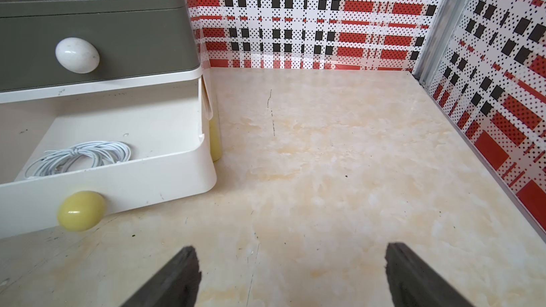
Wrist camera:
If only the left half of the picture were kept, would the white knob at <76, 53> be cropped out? No
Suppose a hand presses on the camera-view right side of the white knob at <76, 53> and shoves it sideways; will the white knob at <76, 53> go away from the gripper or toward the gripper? Away from the gripper
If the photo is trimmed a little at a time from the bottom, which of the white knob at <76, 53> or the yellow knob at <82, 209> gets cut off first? The yellow knob
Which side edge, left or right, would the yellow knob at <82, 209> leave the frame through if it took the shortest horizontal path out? Left
